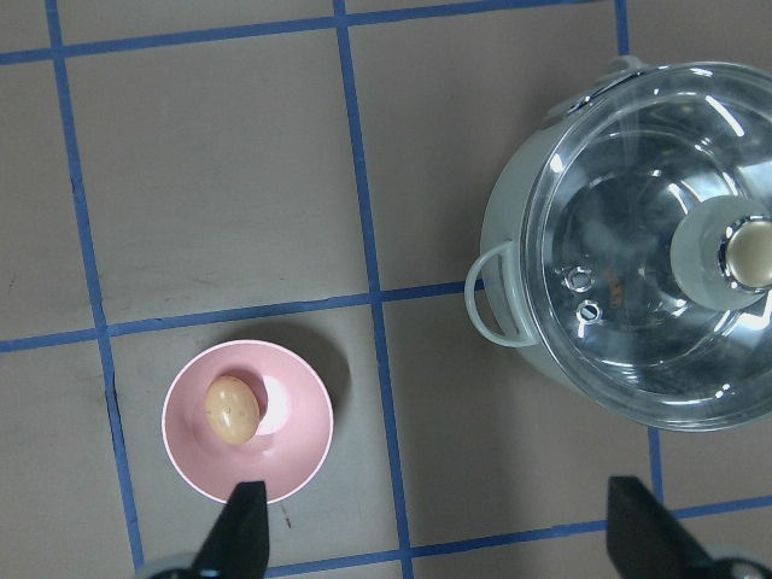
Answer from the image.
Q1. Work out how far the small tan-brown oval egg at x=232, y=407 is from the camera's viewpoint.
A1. 45.7 cm.

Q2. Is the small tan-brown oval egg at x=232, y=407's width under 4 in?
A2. Yes.

